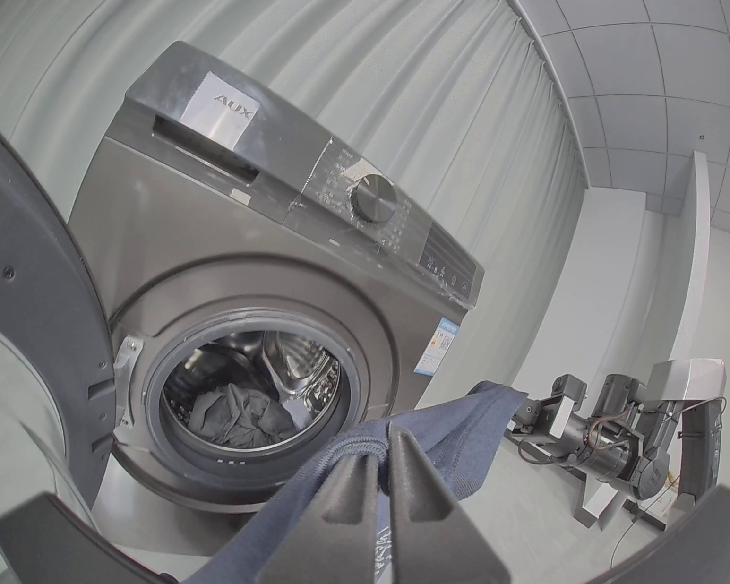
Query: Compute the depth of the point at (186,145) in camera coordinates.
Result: 18.5 centimetres
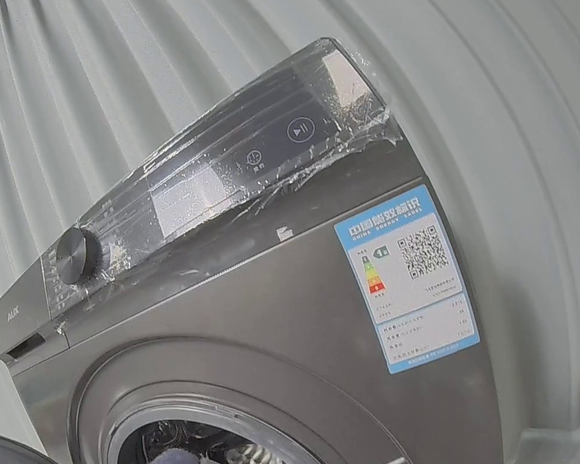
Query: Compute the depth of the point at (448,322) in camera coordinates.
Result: 19.9 centimetres
